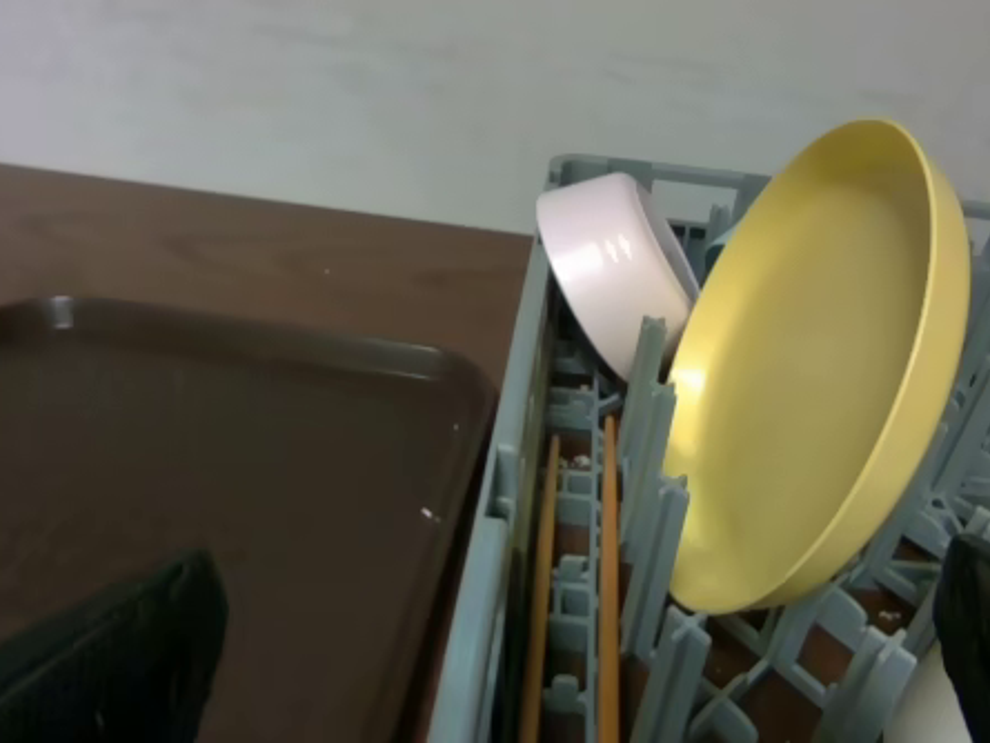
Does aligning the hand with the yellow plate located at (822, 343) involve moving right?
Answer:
Yes.
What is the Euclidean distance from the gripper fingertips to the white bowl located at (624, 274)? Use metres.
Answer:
Around 0.255 m.
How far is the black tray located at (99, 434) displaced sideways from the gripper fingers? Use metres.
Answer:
0.228 m to the left.
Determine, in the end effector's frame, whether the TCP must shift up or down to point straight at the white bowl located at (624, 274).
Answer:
Down.
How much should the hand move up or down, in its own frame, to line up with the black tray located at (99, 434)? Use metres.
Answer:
0.116 m down.
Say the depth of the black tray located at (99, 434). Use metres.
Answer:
Around 0.348 m.
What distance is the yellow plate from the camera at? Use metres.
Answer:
Around 0.278 m.
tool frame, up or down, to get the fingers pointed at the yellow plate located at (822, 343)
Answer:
Down.
